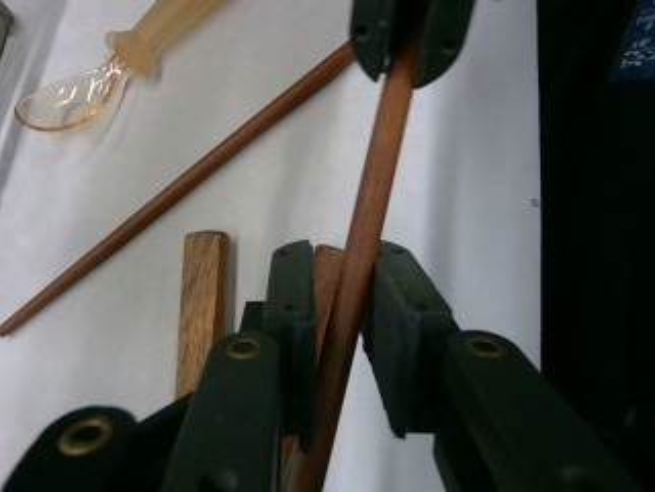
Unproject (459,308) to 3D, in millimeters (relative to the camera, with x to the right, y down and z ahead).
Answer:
(44, 21, 153)

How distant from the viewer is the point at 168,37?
0.638 ft

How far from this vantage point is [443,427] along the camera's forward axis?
0.234ft

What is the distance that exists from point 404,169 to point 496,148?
34 millimetres

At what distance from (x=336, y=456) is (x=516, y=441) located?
0.104m

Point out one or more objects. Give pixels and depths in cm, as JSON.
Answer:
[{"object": "flat wooden handle", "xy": [203, 302], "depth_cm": 15.0}, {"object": "translucent amber plastic spoon", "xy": [78, 93], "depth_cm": 19.5}]

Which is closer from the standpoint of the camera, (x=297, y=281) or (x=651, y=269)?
(x=297, y=281)

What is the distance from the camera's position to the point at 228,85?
0.188 meters

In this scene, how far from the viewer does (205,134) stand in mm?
183

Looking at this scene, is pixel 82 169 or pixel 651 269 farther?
pixel 82 169

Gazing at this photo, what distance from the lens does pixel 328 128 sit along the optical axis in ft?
0.583

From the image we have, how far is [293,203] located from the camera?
6.67 inches

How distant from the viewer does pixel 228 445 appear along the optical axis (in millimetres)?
51

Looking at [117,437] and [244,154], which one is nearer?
[117,437]

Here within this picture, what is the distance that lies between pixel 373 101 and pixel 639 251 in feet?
0.367

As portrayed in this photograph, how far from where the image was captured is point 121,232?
16.9 centimetres

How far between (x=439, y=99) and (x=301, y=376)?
137mm

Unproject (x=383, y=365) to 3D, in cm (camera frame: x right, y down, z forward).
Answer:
(1.1, 2.3, 8.5)
